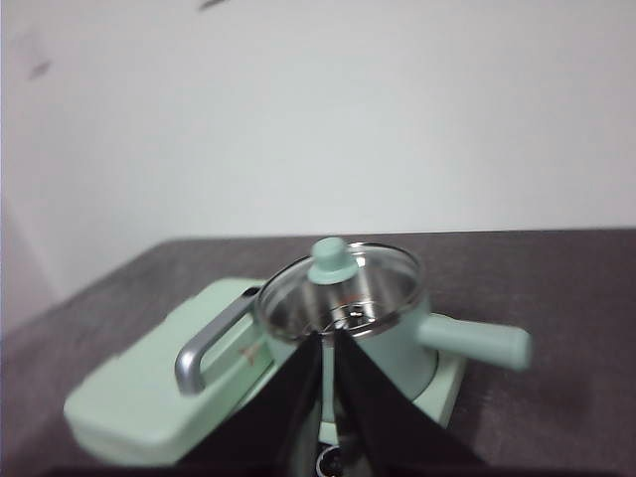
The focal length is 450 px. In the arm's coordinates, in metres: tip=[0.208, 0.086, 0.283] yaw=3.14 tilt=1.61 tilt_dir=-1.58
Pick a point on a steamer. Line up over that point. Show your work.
Steamer: at (383, 348)
Going straight down, the gripper lands: below the image
Gap right in the image ≈ 0.012 m
Gap up in the image ≈ 0.199 m
Image right, in the arm's axes = (cos(yaw), sin(yaw)) = (cos(3.14), sin(3.14)) = (-1.000, 0.002)
Image up, in the arm's axes = (-sin(yaw), cos(yaw)) = (-0.002, -1.000)
Move = gap right * image right + gap up * image up = 0.012 * (-1.000, 0.002) + 0.199 * (-0.002, -1.000) = (-0.012, -0.199) m
Target = tip + move = (0.208, 0.086) + (-0.012, -0.199) = (0.196, -0.113) m
Distance to move = sqrt((-0.012)^2 + (-0.199)^2) = 0.199 m
Lined up before the move (within 0.02 m)? 0.199 >= 0.02, so no
